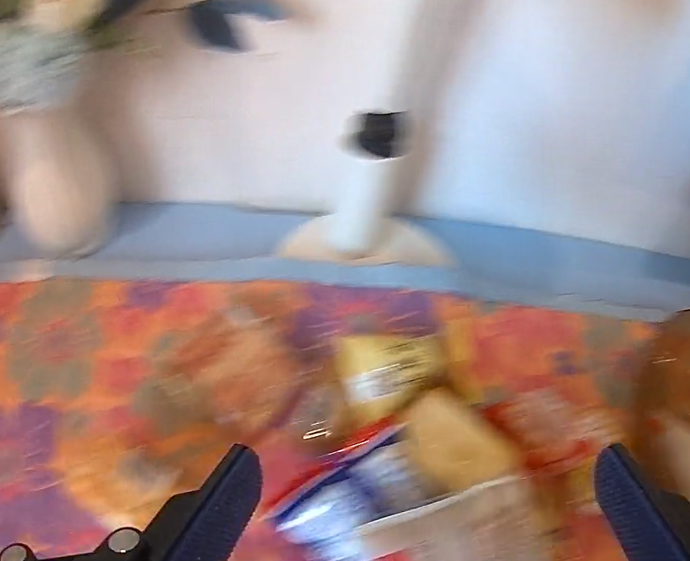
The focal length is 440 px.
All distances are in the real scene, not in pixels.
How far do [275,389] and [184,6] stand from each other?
0.282 m

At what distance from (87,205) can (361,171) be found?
22.6 centimetres

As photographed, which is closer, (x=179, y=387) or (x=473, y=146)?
(x=179, y=387)

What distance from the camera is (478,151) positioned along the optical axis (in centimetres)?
38.6

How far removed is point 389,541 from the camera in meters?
0.186

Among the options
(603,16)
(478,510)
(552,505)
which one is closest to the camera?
(478,510)

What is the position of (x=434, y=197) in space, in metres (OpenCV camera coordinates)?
(0.086, -0.082, 0.429)

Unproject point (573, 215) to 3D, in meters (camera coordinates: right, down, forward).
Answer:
(0.249, -0.078, 0.444)

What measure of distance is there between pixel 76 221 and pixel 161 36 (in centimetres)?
15.9

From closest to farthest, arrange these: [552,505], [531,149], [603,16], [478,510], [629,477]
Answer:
[629,477] < [478,510] < [552,505] < [603,16] < [531,149]

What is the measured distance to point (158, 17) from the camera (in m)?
0.275

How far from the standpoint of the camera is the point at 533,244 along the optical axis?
0.437 m

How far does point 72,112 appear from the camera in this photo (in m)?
0.290

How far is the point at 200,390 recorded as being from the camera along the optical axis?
266 mm

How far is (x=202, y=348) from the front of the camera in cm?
27.8

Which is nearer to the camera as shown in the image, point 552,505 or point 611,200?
point 552,505

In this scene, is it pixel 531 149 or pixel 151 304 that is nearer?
pixel 151 304

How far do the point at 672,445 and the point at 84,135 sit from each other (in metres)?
0.500

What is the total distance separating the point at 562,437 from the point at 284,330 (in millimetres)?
198

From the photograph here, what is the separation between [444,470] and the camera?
23.5 cm

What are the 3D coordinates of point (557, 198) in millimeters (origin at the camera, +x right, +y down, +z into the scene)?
(220, -91, 428)

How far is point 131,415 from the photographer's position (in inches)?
10.38

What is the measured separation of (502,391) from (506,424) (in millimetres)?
54
